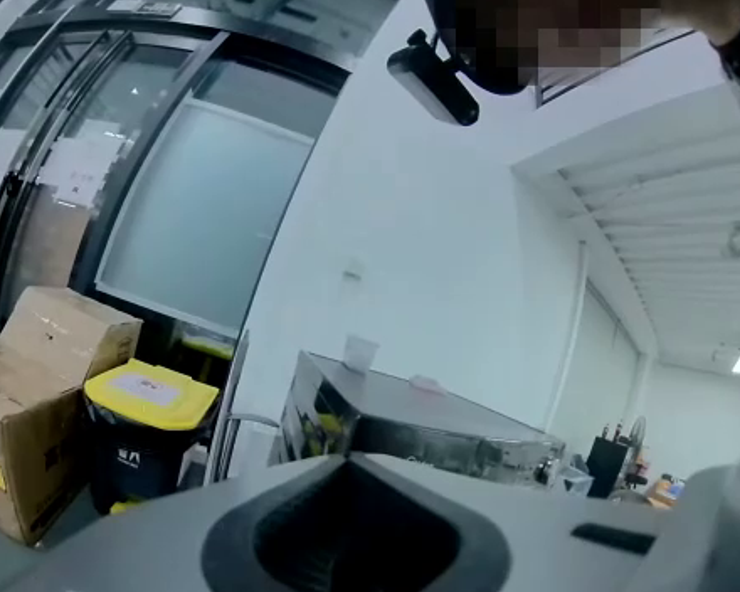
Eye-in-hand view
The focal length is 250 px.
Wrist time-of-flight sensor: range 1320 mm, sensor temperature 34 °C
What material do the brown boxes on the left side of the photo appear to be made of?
Cardboard
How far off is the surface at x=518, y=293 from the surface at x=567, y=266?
About 74.5cm
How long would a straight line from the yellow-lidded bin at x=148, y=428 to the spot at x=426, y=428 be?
About 71.2cm
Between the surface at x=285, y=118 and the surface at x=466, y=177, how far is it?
About 109.5cm
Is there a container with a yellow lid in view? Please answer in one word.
Yes
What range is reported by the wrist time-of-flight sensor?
The wrist time-of-flight sensor reports a range of 1320 mm.
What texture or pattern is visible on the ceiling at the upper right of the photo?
The white ceiling has a series of parallel ridges running across it.
